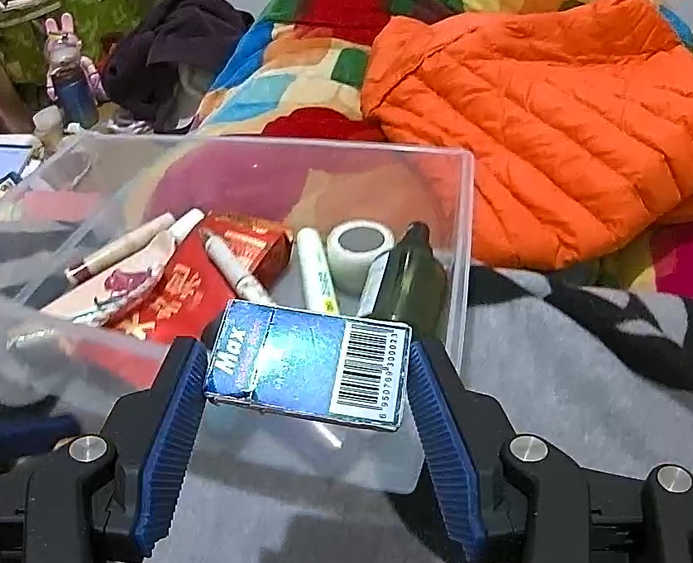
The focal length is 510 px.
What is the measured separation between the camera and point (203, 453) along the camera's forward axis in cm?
21.7

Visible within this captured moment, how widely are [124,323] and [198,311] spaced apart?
1.60 inches

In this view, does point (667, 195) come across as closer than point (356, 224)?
No

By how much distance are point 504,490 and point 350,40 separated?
765 millimetres

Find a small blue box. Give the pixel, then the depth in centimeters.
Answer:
[309, 368], 12.0 centimeters

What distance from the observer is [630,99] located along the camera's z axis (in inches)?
17.12

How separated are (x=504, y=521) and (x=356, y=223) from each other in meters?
0.237

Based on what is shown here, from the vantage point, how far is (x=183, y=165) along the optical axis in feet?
0.995

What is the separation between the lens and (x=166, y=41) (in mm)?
873

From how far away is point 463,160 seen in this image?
0.830 ft

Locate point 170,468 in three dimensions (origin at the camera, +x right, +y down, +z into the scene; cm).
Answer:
(-3.0, 3.4, 8.2)

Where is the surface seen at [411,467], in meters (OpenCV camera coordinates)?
(0.025, 0.070, 0.184)

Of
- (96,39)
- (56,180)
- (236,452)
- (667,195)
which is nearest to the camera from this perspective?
(236,452)

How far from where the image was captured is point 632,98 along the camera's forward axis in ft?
1.424

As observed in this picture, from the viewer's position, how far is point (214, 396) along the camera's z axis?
0.378ft

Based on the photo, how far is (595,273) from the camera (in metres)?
0.465

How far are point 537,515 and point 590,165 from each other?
42.5 centimetres

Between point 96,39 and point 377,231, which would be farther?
point 96,39
